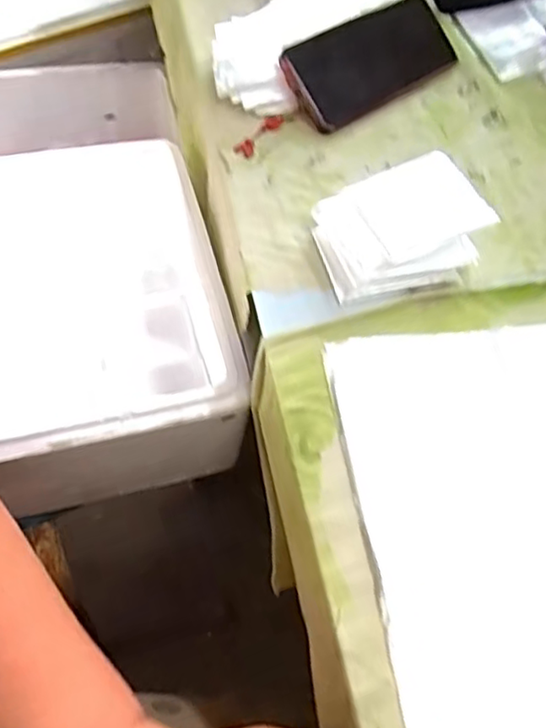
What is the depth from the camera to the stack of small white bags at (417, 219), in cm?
43.7
